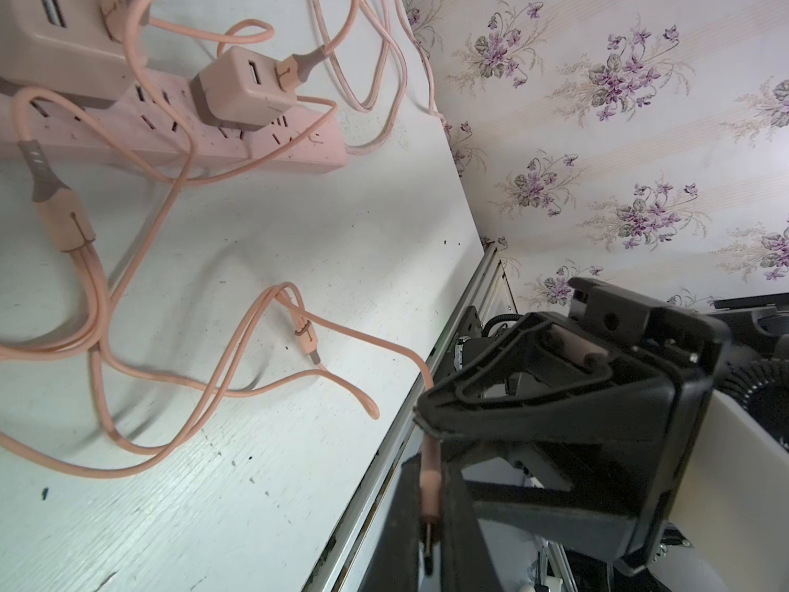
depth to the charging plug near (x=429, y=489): 8.3cm
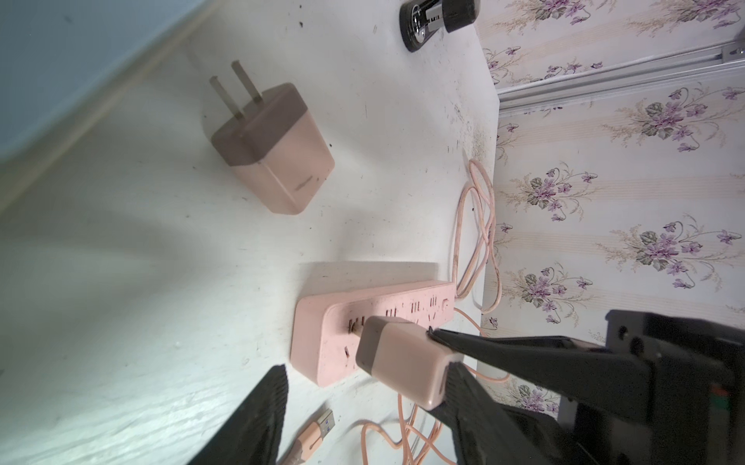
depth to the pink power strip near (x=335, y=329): 15.0cm
